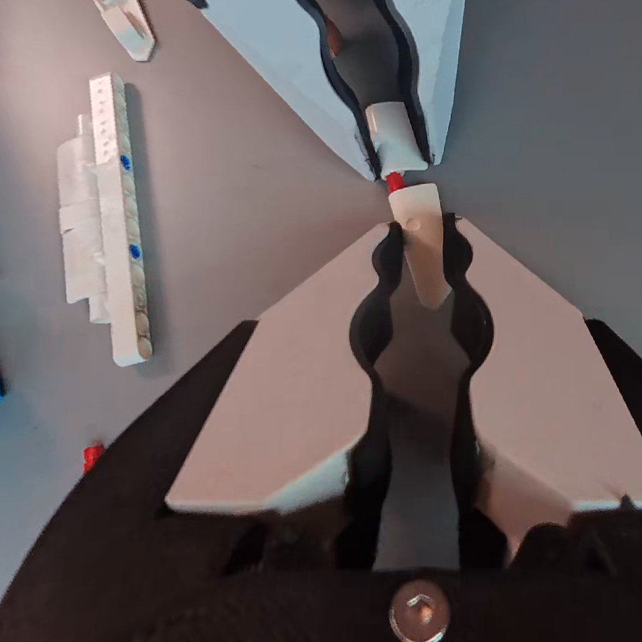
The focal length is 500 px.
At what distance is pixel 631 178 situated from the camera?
133mm

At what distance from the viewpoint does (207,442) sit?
0.079 m

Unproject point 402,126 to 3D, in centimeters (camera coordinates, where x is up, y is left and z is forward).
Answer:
(6.3, -2.6, 15.2)

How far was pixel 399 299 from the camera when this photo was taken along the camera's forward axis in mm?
151

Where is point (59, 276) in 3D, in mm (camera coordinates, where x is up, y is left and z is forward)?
(16, 84, 186)

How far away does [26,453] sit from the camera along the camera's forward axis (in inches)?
7.07

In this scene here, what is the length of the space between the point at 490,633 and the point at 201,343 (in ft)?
0.432

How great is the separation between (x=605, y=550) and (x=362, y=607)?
0.096 ft

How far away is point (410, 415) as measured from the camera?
0.478ft

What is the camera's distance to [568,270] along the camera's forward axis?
136mm

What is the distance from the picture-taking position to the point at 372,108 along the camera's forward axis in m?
0.155

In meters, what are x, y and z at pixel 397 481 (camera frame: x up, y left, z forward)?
(-0.045, -0.023, 0.144)

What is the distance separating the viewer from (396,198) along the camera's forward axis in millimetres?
147

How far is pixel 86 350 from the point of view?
7.05 inches
